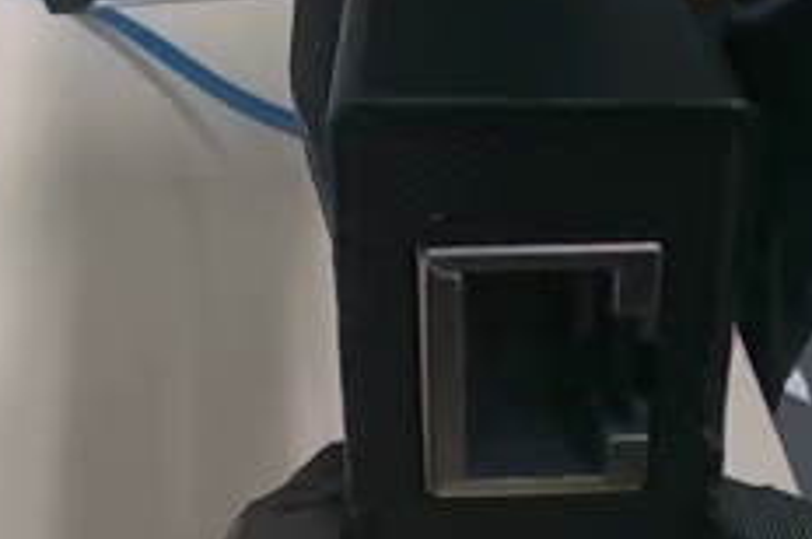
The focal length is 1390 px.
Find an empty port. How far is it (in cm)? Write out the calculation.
Location: (537, 365)
Opposite edges: (539, 246), (539, 495)
Span in the image = 495 - 246 = 249 px
True span: about 1.4 cm
Distance = focal length * true span / span in the image = 1390 * 1.4 / 249 = 7.8 cm
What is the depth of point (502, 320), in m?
0.076
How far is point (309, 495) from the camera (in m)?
0.088
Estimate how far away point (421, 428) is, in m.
0.077
